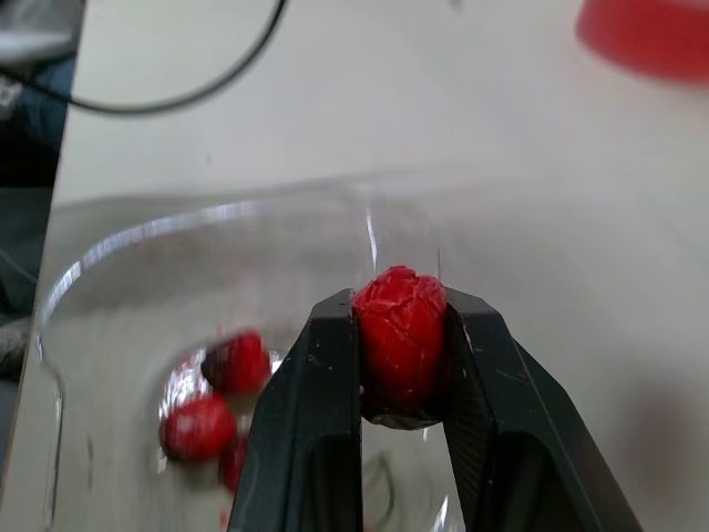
What would you say the width of the red cherry at column 197, row 431 is in millimeters? Roughly is fine. Spell it out.
Thirty-one millimetres
Let me know the depth of the red cherry at column 197, row 431. (Unit: millimeters) Roughly is fine. Spell it out.
One hundred eighty-three millimetres
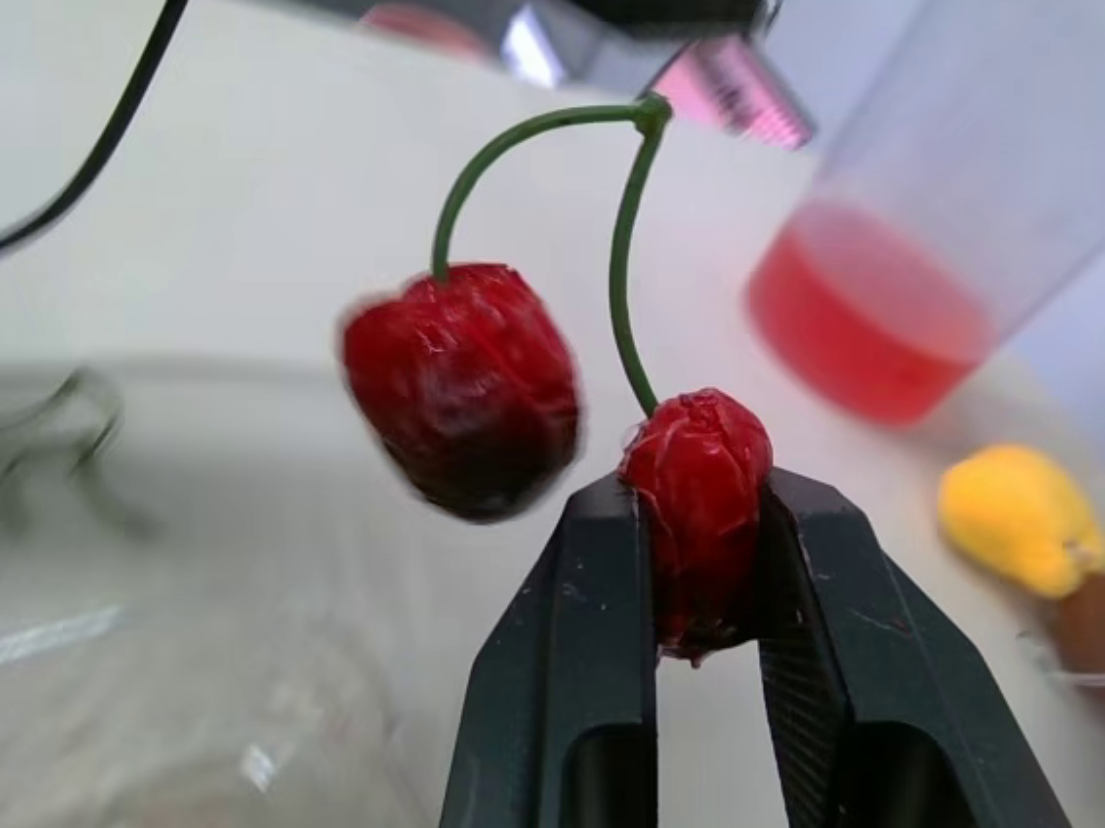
Let me know the depth of the red cherry at column 457, row 364. (Unit: millimeters) Roughly is fine. Spell it out.
Eighty-four millimetres
